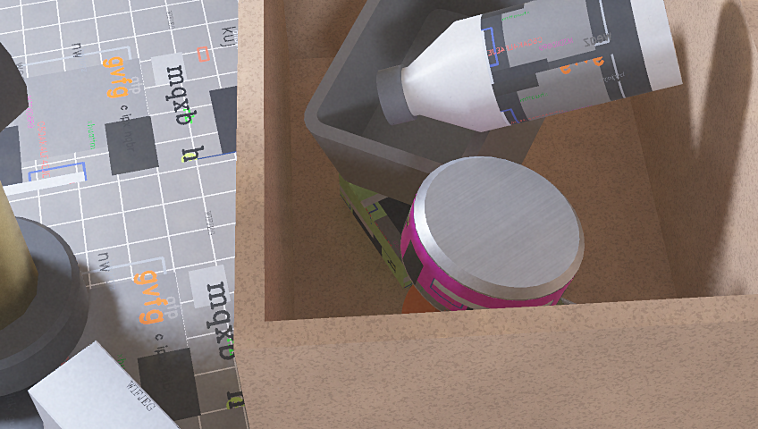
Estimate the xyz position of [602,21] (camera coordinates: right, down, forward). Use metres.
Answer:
(0.108, -0.094, 0.611)

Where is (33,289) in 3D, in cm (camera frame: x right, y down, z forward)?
(-20.3, 4.4, 74.2)

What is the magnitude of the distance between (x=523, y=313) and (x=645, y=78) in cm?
16.4

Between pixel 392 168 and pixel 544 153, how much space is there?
0.605 ft

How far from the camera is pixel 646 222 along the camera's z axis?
81.1cm

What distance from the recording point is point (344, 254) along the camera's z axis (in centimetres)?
80.0

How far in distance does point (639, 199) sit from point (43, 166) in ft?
1.303

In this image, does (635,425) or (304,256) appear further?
(304,256)

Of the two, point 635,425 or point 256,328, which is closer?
point 256,328

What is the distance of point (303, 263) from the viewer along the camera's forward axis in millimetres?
796

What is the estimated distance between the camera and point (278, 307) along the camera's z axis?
0.614 meters

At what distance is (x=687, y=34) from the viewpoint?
721mm

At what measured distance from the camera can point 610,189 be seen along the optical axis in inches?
32.59

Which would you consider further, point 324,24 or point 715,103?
point 324,24

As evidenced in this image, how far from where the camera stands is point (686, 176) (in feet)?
2.425

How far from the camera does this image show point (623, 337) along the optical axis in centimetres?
51.8

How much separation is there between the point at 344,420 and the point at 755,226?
22.5cm

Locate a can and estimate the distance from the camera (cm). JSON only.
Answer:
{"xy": [490, 237], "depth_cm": 59.2}
